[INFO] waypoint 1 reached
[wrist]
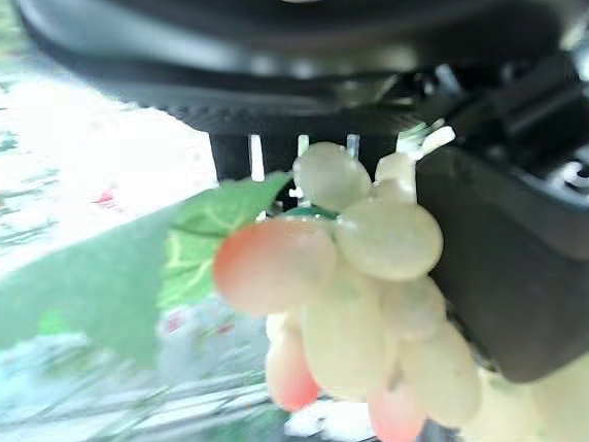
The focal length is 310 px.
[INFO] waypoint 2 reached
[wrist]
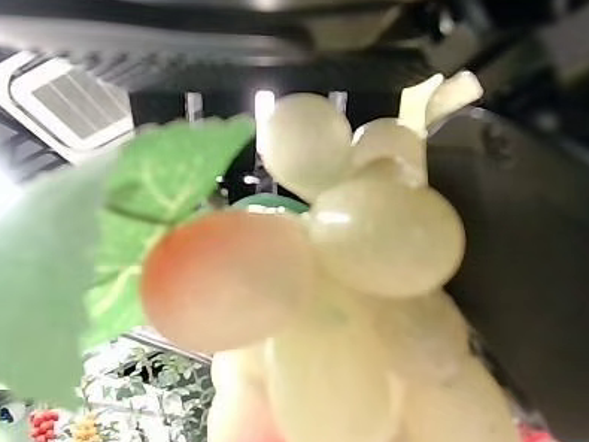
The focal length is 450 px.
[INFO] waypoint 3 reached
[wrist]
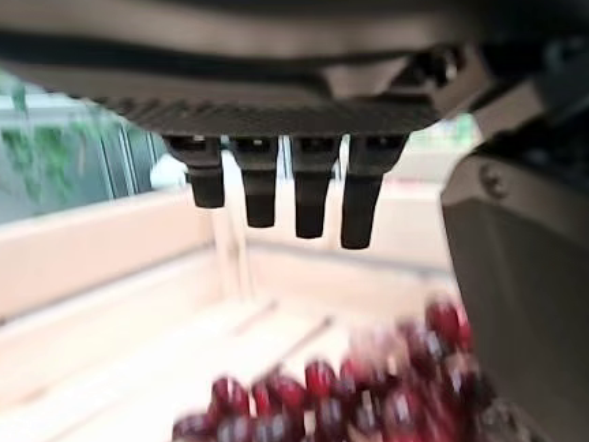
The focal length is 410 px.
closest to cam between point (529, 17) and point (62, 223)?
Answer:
Point (529, 17)
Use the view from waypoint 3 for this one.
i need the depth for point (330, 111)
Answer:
~2.6 inches
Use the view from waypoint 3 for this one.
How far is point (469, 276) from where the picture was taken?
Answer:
~2.9 inches
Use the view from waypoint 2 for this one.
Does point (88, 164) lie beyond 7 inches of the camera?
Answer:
No
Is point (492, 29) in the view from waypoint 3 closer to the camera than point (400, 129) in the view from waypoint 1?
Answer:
Yes
